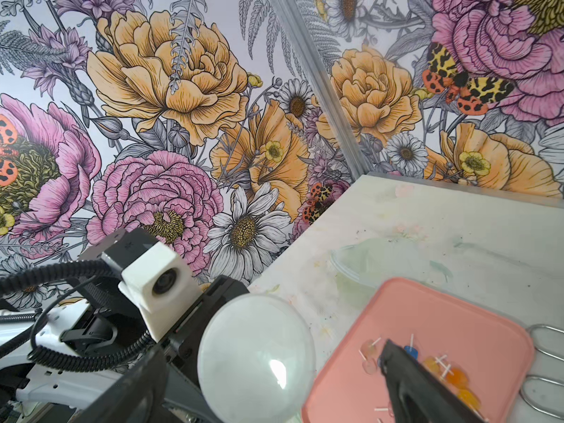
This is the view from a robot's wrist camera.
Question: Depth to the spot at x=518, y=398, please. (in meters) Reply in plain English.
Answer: The z-distance from the camera to the spot at x=518, y=398 is 0.289 m.

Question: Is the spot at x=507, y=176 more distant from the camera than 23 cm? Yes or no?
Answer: yes

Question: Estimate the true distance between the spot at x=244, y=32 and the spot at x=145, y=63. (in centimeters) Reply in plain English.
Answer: The real-world distance between the spot at x=244, y=32 and the spot at x=145, y=63 is approximately 25.5 cm.

